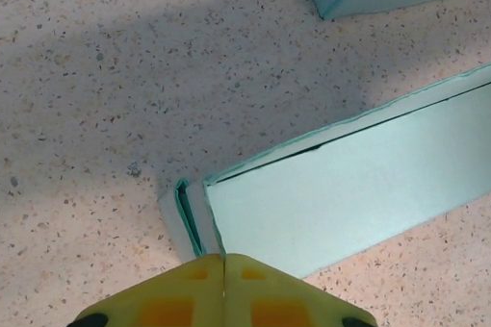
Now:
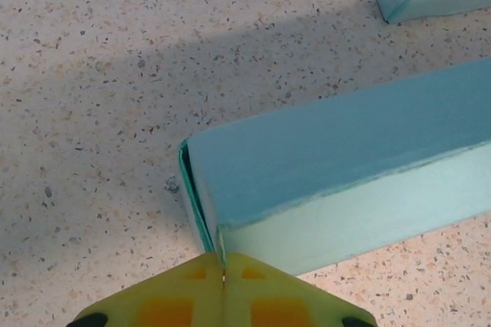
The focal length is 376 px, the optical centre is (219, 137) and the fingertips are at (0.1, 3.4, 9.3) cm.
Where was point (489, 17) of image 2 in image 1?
[406, 15]
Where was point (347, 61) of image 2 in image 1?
[288, 53]
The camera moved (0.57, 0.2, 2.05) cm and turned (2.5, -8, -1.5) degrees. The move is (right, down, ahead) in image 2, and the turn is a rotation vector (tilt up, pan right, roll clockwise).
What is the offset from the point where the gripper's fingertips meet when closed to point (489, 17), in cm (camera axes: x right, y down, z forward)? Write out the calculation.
Match in image 1: (406, 15)
Lens distortion: small, but the shift is too small to rely on once the turn is undone
Depth by eye: about 24.0 cm
Right of the camera: about 17.5 cm
Down from the camera: about -7.8 cm
Offset = (right, down, depth) - fingertips = (17.5, -7.8, 24.0) - (0.1, 3.4, 9.3) = (17.4, -11.2, 14.7) cm
Would the fingertips close on that exact spot? no
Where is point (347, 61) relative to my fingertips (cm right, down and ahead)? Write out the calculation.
Match in image 1: (288, 53)
Lens distortion: small
With the camera's turn undone = (288, 53) rotated by (-2.5, 8, 1.5) degrees = (345, 70)
Shift in y = 70 - 61 = 9 px, too small to triangulate
Depth by eye: about 22.4 cm
Right of the camera = (x - centre x) * depth / focal length = (347 - 219) * 22.4 / 376 = 7.6 cm
Down from the camera = (y - centre y) * depth / focal length = (61 - 137) * 22.4 / 376 = -4.5 cm
Offset = (right, down, depth) - fingertips = (7.6, -4.5, 22.4) - (0.1, 3.4, 9.3) = (7.5, -7.9, 13.1) cm
Would the fingertips close on that exact spot? no
